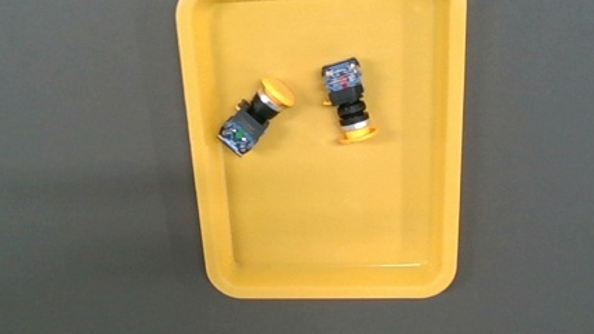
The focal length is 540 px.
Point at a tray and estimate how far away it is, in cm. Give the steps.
Position in the image: (312, 215)
Opposite edges: (189, 130), (462, 130)
Size in pixels = 462 − 189 = 273 px
Actual size ≈ 26.6 cm
Depth = focal length × actual size / size in pixels = 540 × 26.6 / 273 = 52.6 cm
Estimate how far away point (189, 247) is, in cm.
61.0
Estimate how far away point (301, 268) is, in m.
0.600
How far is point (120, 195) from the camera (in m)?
0.600
